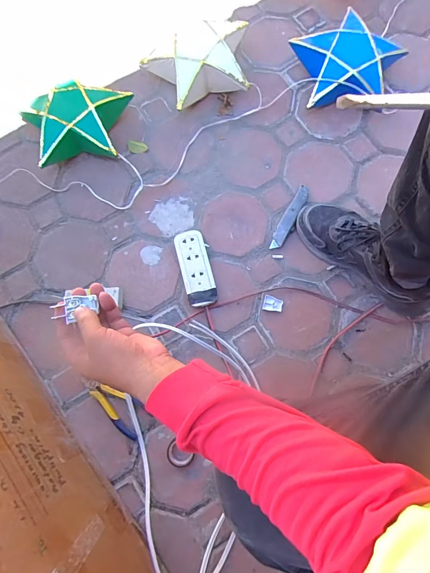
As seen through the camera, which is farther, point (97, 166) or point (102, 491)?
point (97, 166)

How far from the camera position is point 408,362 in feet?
2.152

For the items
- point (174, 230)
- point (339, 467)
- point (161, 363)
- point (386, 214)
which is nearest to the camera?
point (339, 467)

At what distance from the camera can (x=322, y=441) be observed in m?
0.278

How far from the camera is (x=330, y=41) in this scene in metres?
0.729

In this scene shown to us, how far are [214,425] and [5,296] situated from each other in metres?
0.592

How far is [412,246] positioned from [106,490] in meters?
0.641

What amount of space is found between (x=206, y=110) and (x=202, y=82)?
0.059 meters

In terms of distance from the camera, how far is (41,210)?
718mm

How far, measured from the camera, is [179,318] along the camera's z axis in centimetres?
66.8

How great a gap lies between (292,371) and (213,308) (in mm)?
196

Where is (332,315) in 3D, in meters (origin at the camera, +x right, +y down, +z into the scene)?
(0.239, 0.060, 0.680)

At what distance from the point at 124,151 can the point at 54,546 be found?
0.710 m

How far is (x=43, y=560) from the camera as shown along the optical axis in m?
0.369

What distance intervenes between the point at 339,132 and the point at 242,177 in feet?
0.816

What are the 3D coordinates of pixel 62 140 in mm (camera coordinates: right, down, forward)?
(-308, -296, 678)

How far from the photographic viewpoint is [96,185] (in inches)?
28.95

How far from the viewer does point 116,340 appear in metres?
0.329

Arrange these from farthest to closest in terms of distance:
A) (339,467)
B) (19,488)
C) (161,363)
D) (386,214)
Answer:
(386,214), (19,488), (161,363), (339,467)

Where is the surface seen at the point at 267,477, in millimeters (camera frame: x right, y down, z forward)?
(41, 151, 265)

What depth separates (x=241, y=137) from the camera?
2.502ft

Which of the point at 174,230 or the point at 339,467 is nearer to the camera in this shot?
the point at 339,467

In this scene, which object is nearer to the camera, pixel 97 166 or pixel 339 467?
pixel 339 467
